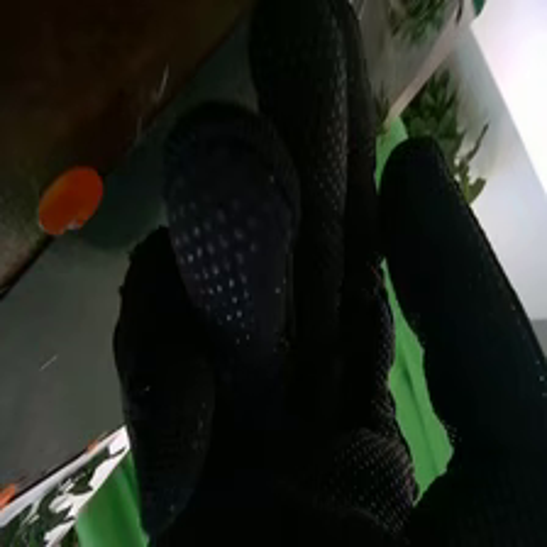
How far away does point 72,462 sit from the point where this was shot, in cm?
21.4
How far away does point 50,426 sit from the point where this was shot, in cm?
15.7
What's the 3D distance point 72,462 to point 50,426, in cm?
7.4
